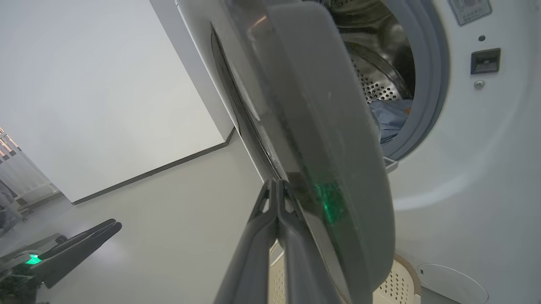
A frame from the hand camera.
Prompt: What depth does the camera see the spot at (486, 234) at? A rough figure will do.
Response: 25 centimeters.

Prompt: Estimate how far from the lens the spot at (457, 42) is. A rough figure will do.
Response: 19 centimeters.

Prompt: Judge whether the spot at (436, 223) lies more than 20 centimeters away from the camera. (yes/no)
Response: Yes.

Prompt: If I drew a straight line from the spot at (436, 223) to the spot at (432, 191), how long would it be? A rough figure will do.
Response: 6 centimeters.

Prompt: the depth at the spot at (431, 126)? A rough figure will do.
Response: 25 centimeters.

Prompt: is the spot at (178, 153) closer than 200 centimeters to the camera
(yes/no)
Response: Yes.

